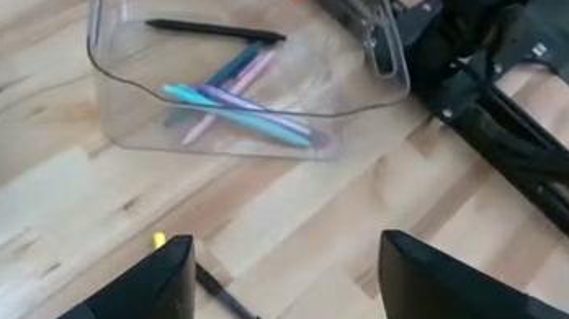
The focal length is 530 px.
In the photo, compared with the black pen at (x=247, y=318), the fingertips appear higher.
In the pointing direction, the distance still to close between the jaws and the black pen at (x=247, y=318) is 9.8in.
